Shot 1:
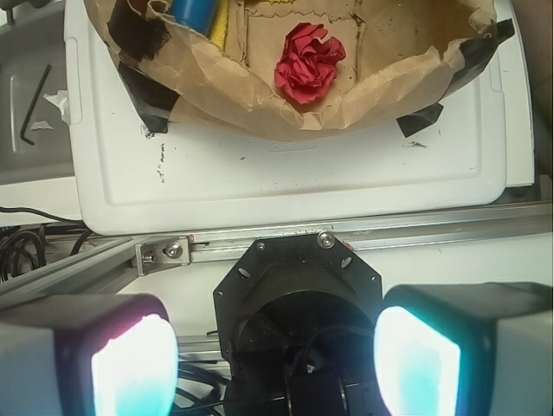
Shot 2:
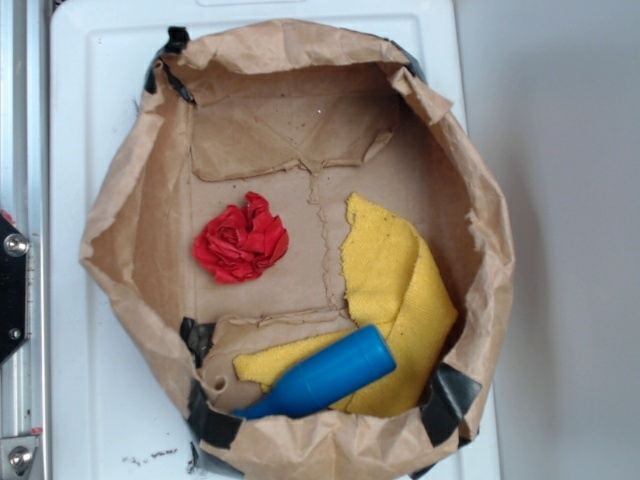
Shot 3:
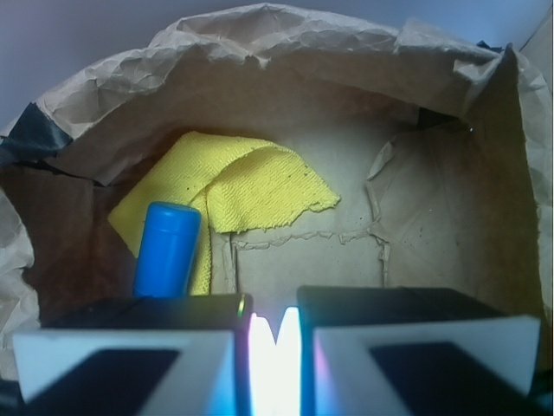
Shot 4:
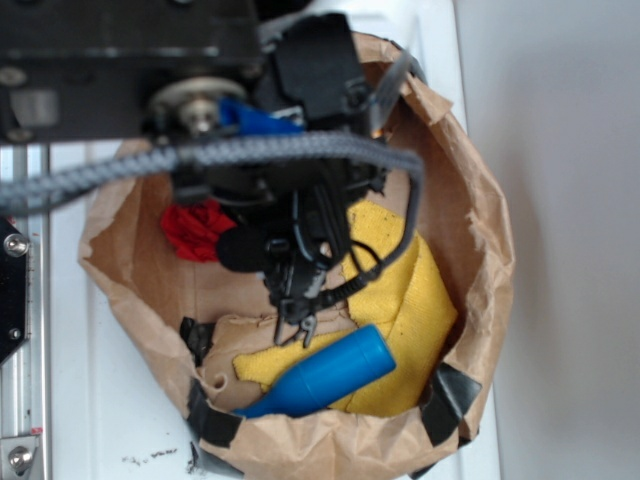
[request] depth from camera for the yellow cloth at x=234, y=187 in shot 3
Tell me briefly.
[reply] About 7.9 in from the camera.
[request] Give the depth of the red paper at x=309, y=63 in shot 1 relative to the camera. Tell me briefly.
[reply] Estimated at 9.3 in.
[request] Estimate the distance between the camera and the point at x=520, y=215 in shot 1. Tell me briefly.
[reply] 10.5 in from the camera.
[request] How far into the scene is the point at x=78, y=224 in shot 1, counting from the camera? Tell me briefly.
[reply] Estimated at 10.6 in.
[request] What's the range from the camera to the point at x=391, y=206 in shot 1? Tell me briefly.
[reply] 10.5 in.
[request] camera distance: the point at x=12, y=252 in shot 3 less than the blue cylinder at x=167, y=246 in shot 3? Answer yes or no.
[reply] Yes
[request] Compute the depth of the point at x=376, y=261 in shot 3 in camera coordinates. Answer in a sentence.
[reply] It's about 7.9 in away.
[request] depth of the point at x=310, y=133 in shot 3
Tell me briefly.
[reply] About 8.1 in from the camera.
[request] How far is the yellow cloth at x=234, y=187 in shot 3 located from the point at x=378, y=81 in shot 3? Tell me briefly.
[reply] Straight line: 4.4 in.
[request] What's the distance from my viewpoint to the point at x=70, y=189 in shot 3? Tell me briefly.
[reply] 6.9 in or so.
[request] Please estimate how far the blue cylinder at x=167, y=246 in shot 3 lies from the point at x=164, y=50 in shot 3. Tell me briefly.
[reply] Somewhere around 4.3 in.
